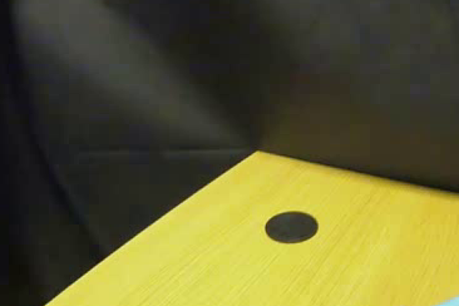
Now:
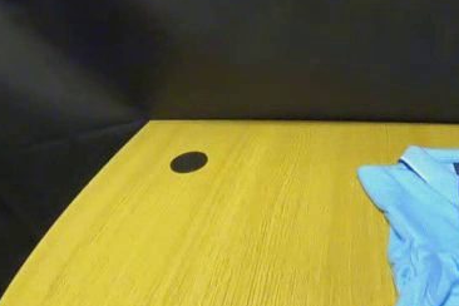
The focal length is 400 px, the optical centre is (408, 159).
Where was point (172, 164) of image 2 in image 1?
[273, 219]
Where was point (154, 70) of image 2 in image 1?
[268, 90]
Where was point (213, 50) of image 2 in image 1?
[352, 77]
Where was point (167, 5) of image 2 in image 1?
[294, 5]
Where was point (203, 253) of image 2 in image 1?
out of view
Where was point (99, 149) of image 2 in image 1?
[187, 171]
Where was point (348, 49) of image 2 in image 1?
out of view
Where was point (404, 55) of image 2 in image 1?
out of view
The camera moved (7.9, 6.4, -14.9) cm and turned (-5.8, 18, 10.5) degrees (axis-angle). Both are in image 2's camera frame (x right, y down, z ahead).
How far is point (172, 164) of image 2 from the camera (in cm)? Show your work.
In image 1: (273, 219)
Lens distortion: too large to triangulate
Estimated depth ≈ 46.3 cm
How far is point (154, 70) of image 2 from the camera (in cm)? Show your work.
In image 1: (268, 90)
Lens distortion: too large to triangulate
Estimated depth ≈ 49.7 cm
